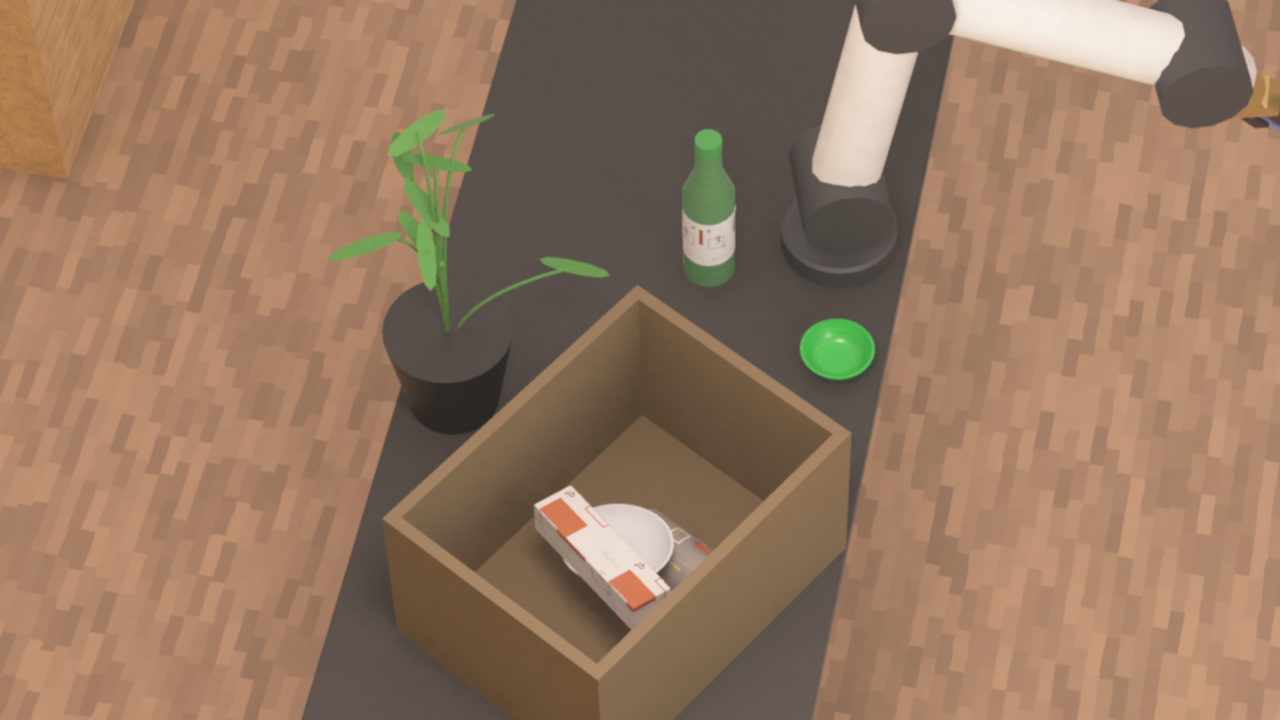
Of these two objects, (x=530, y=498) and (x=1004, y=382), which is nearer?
(x=530, y=498)

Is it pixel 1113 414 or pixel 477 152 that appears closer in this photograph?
pixel 477 152

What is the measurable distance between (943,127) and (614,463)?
1.313 meters

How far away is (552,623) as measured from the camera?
13.524 feet

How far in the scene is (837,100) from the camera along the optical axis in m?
4.195

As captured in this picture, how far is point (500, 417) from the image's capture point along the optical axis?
13.183ft

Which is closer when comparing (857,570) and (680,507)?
(680,507)

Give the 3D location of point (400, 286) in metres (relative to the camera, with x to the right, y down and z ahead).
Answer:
(-0.330, -0.101, 5.243)

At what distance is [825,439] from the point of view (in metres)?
4.017

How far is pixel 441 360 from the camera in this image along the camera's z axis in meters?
4.174

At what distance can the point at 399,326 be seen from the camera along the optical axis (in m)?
4.202

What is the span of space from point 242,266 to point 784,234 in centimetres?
113.4

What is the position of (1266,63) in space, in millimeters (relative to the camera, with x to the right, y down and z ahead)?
(898, -425, 5450)

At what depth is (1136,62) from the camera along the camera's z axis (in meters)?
4.101

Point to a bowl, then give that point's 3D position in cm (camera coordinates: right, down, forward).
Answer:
[837,349], at (22.5, -1.2, 433.0)

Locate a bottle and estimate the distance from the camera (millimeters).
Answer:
(708, 215), 4283 millimeters

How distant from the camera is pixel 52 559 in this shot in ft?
16.370

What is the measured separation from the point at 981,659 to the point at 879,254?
73.2 centimetres

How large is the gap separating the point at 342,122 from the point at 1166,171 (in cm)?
116.8
